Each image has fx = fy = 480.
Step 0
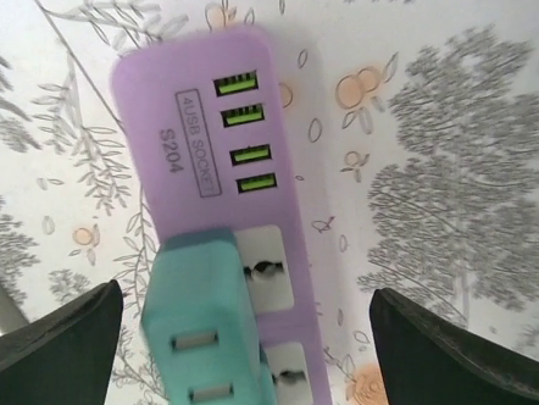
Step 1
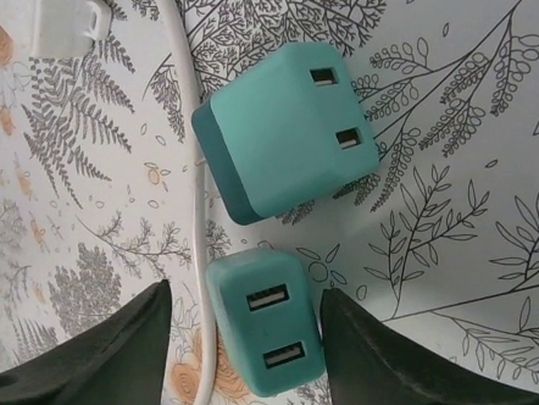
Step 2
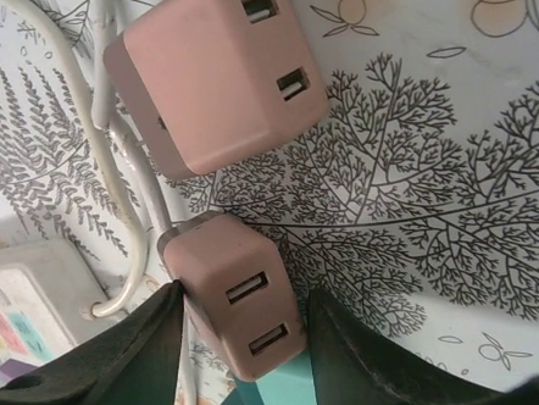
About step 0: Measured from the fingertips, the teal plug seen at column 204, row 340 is three centimetres away.
